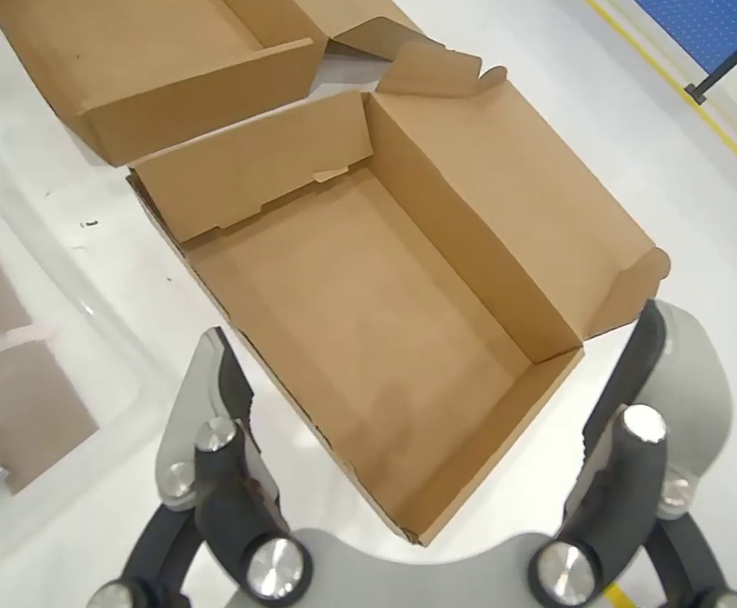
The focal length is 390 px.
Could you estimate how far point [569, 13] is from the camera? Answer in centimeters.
215.0 cm
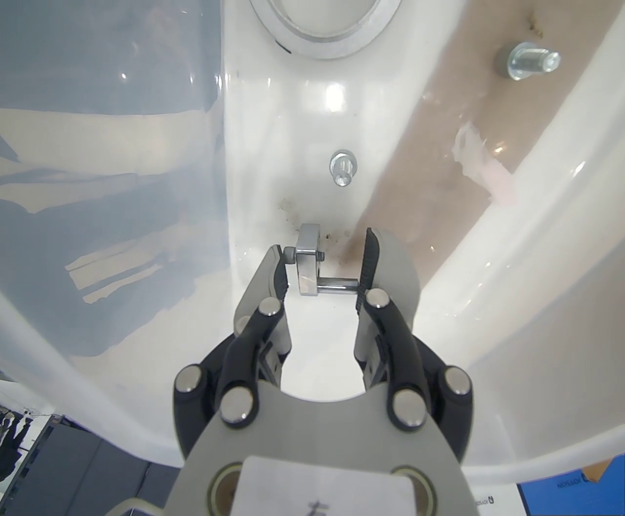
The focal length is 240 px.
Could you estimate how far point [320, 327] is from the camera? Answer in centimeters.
19.7 cm
